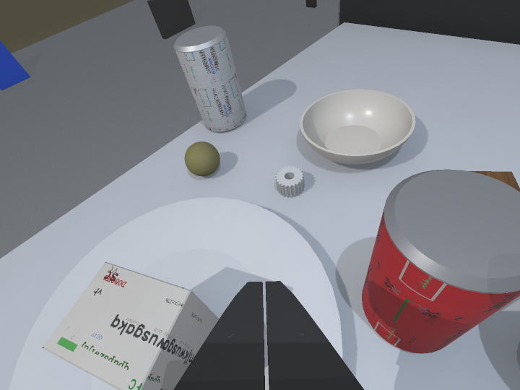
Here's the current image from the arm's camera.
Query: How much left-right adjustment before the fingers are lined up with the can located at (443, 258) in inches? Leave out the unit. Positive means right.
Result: +2.9
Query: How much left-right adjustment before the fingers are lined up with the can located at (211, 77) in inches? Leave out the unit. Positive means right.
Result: -2.4
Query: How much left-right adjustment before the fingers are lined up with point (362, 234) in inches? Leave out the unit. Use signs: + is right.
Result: +3.7
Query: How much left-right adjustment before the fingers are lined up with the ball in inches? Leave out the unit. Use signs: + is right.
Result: -2.7
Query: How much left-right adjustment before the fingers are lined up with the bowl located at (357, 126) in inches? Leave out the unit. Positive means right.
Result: +4.8
